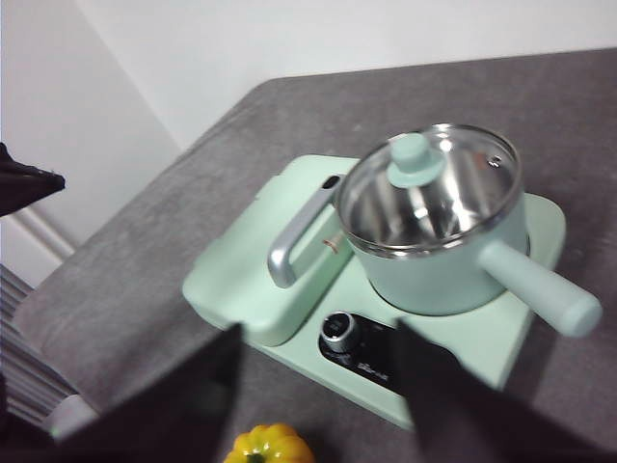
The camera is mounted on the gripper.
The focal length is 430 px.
The lid is the target; the vertical direction the chrome handle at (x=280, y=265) needs to travel in the image is up.
Left/right direction to push the chrome handle to the lid: right.
